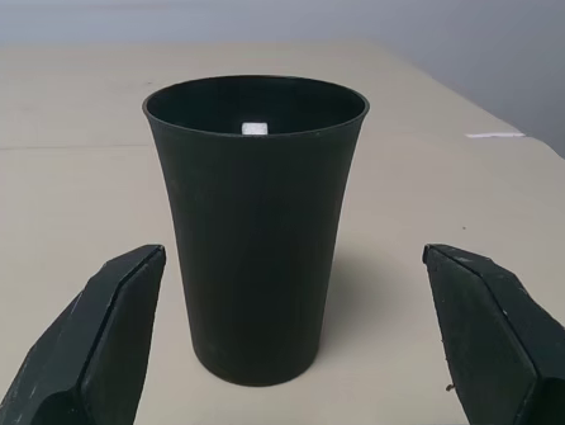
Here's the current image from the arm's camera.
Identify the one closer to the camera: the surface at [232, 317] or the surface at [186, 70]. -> The surface at [232, 317]
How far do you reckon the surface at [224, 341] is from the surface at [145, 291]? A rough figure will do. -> About 4 in
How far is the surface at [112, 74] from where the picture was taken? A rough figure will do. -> About 30 in
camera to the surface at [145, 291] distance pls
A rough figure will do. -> About 4 in
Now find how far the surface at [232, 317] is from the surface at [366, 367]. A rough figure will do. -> About 3 in
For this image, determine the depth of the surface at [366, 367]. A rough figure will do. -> About 9 in
